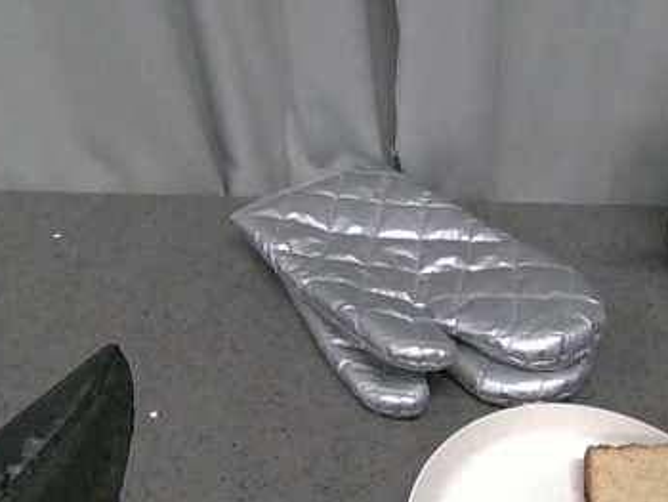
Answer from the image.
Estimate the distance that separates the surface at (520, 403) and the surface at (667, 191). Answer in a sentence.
I get 29.9 centimetres.
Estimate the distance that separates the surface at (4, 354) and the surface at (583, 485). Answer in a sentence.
I get 38.0 centimetres.
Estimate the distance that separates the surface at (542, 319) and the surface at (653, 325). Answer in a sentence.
I get 12.2 centimetres.
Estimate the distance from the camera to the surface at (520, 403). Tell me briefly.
Roughly 47.6 centimetres from the viewpoint.
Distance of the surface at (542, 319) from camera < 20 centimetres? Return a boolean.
false
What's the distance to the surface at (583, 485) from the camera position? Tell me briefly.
Maybe 43.3 centimetres.
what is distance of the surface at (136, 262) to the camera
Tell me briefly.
Somewhere near 61.2 centimetres.
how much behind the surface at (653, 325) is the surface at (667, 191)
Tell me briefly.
11.8 centimetres behind.
